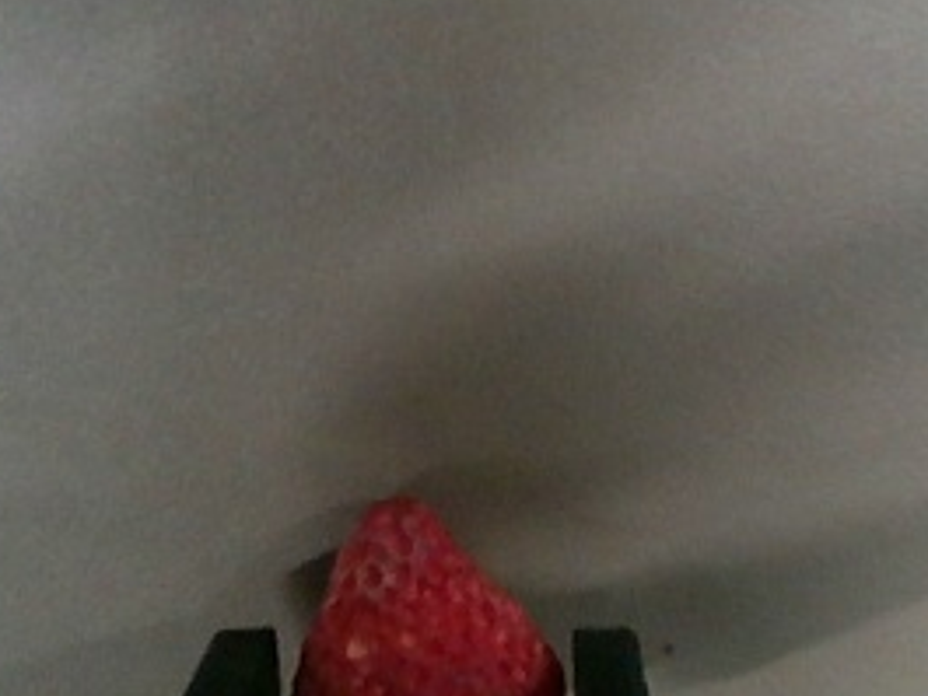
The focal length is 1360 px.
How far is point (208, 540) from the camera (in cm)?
15.5
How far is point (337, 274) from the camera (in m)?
0.14
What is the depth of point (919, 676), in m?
0.17
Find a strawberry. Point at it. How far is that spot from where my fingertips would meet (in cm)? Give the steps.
Where the fingertips would meet: at (427, 694), depth ~ 16.4 cm
Strawberry: at (425, 694), depth ~ 13.7 cm
Forward = object depth - fingertip depth = 13.7 - 16.4 = -2.7 cm
Right of the fingertips ~ 0.2 cm
Down from the fingertips ~ -1.0 cm
Total distance = sqrt(forward**2 + right**2 + down**2) = sqrt((-2.7)**2 + 0.2**2 + (-1.0)**2) = 2.9 cm
